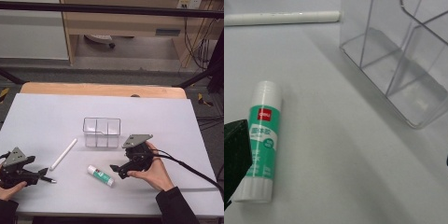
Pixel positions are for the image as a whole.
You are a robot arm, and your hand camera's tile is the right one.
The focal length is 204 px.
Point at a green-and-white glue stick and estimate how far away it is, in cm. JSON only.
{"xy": [262, 140], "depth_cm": 15.1}
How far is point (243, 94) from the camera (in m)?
0.200
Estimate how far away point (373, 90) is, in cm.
20.2
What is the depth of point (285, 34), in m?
0.241
